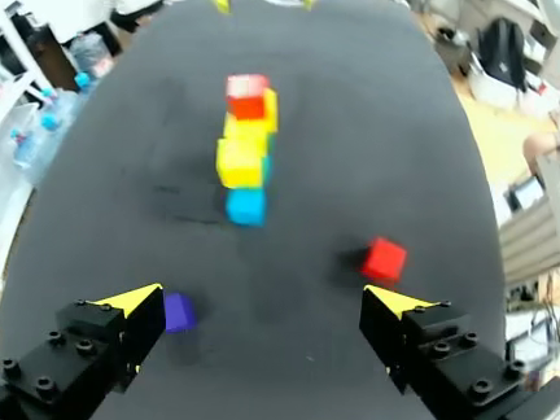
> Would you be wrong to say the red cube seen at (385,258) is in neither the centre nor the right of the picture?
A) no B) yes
B) yes
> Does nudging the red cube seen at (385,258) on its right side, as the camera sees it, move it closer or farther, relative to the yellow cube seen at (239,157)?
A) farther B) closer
B) closer
